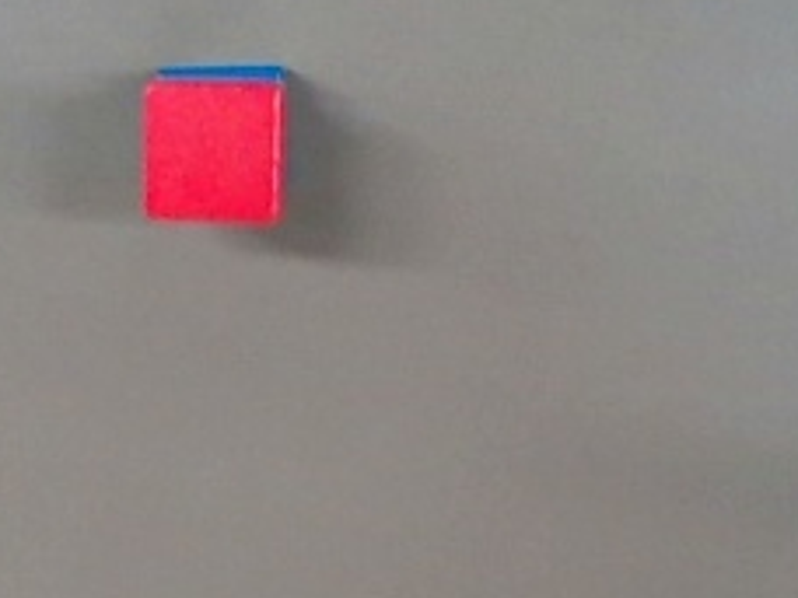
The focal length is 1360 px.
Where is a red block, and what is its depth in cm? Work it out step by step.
Position in the image: (211, 117)
Edges: (215, 71), (215, 222)
Size in pixels = 222 - 71 = 151 px
Physical size: about 5.4 cm
Depth = focal length * physical size / size in pixels = 1360 * 5.4 / 151 = 48.6 cm
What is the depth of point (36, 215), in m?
0.586
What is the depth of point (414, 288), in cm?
59.0
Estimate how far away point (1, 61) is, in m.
0.568
